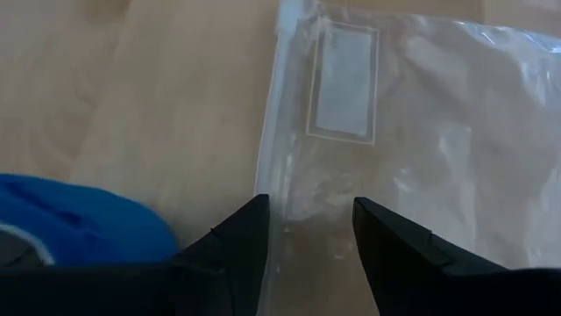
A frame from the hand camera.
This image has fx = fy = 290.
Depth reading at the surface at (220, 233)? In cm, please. 7.3 cm
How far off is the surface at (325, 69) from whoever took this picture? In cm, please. 12.8 cm
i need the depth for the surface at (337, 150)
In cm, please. 11.9 cm
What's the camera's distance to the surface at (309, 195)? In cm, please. 11.4 cm
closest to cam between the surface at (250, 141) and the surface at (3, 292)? the surface at (3, 292)
